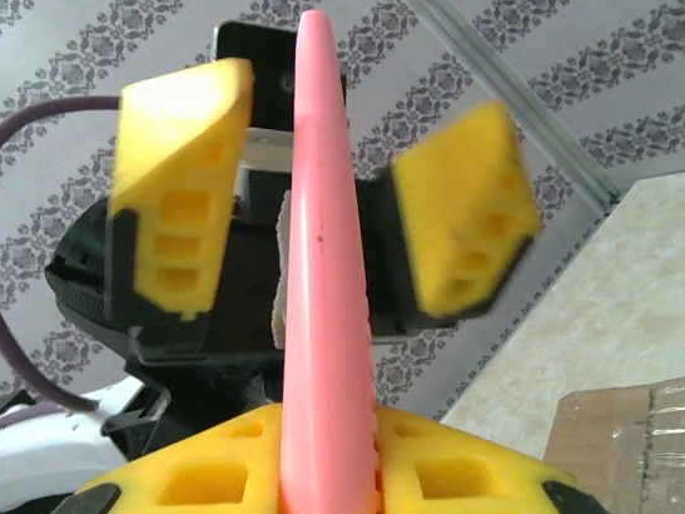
Which has the larger distance to the camera, pixel <406, 158> or pixel <63, 295>? Format: JSON Answer: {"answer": "pixel <63, 295>"}
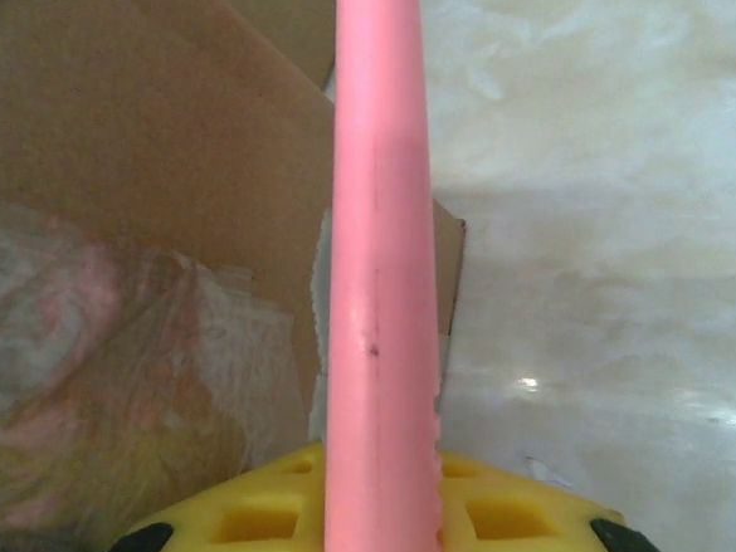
Which has the larger distance to the camera, pixel <300, 484> or pixel <503, 250>? Format: JSON Answer: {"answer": "pixel <503, 250>"}
